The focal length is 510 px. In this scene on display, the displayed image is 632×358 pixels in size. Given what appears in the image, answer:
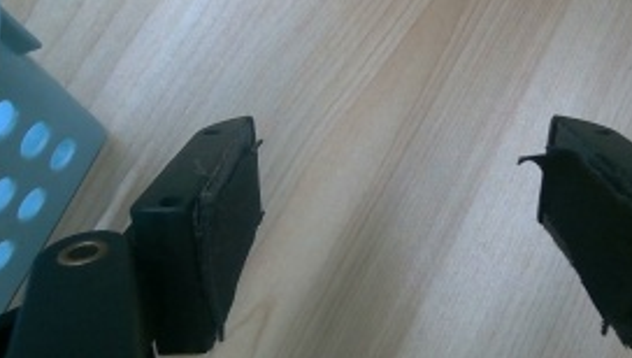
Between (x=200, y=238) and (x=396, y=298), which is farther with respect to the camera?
(x=396, y=298)

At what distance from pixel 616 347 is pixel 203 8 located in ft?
0.586

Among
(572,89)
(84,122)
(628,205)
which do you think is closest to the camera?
(628,205)

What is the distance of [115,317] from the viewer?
0.064 metres

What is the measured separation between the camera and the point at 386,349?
0.155m

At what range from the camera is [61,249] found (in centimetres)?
7.8

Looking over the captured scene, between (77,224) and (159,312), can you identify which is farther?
(77,224)

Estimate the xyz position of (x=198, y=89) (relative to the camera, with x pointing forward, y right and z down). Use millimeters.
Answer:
(171, -38, -30)

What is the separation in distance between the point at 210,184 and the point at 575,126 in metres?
0.071

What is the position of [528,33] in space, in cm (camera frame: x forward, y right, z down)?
(17.6, 7.8, -5.3)

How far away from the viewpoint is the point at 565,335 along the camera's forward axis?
156 millimetres

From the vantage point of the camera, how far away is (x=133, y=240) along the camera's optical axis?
0.078 m

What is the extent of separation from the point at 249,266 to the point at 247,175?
0.066 meters

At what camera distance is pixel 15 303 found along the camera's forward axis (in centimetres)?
15.1

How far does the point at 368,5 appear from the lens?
178mm

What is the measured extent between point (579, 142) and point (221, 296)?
0.070m

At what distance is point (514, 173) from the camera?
0.166m

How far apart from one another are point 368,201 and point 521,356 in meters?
0.069

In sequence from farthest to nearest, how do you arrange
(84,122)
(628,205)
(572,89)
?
(572,89)
(84,122)
(628,205)

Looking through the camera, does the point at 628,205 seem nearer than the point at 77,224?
Yes

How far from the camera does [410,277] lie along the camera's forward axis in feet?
0.523

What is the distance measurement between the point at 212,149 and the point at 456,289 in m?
0.099

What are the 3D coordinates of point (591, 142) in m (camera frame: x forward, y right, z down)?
(0.088, 0.051, -0.007)
